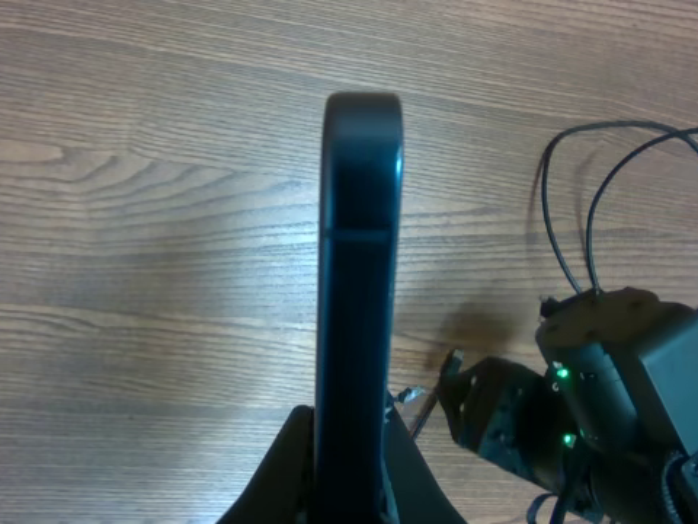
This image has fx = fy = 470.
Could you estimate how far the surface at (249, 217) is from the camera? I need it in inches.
Around 15.3 in.
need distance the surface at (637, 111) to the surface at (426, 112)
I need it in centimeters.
About 23.1 cm.
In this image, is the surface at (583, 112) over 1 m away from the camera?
No
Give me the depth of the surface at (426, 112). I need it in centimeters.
That's 43.1 cm.
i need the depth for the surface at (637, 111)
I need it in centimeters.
49.1 cm or so.
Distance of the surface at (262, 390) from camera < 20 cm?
No
